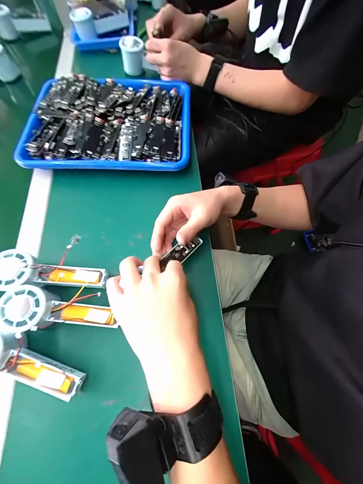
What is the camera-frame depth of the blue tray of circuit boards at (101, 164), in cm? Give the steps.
Opposite edges: (22, 132), (191, 134)
True size across the view ≈ 35.0 cm
Size in the image = √((191 - 22)² + (134 - 132)²) = 169 px
Focal length ≈ 200 px
Depth = focal length × true size / size in the image = 200 × 35.0 / 169 = 41.4 cm
